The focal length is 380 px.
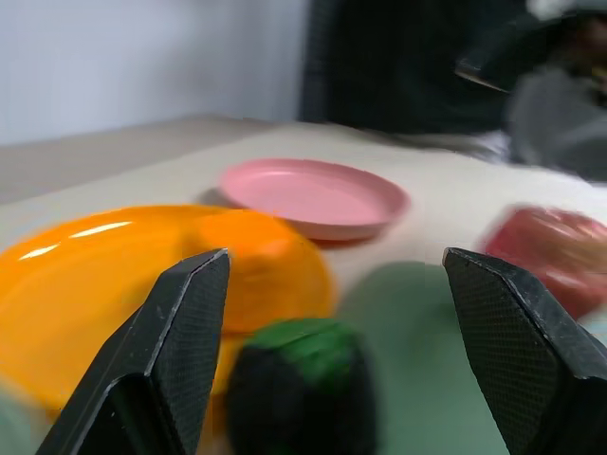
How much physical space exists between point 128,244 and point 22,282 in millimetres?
70

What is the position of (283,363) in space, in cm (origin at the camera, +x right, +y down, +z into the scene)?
(-0.6, 3.8, 10.7)

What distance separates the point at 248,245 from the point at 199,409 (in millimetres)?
120

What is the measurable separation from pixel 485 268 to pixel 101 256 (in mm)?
244

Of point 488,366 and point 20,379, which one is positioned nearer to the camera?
point 488,366

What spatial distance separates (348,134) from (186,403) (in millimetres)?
824

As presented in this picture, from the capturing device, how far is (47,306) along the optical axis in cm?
20.1

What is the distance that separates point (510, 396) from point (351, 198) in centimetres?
35.7

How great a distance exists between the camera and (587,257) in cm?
19.9

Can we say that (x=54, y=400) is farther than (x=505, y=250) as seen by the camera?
No

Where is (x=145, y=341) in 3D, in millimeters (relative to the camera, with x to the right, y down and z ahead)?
(-26, 19, 62)

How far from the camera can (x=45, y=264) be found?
22.7 cm

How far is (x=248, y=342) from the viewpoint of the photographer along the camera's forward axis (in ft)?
0.401

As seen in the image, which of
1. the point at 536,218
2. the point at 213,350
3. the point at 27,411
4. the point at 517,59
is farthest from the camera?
the point at 536,218

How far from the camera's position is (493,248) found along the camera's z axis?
22.9 cm

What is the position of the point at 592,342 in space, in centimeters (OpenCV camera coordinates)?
(4.8, 1.9, 6.1)

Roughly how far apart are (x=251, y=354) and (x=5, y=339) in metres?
0.137

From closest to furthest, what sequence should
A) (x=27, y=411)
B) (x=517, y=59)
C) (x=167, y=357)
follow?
(x=167, y=357)
(x=27, y=411)
(x=517, y=59)

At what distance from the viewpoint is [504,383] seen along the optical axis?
0.074 m

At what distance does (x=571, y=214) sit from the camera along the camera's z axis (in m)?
0.222

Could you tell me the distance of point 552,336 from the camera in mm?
62

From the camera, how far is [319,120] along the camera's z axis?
91.1cm
